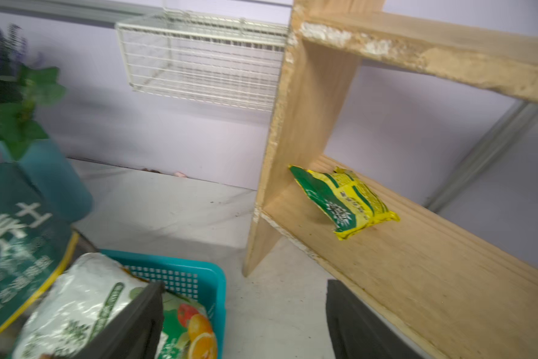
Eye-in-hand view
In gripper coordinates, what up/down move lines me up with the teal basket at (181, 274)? Go 0.209 metres down.
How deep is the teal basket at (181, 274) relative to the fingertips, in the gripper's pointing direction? Roughly 0.179 metres ahead of the tips.
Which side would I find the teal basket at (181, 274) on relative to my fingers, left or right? Pretty sure it's left.
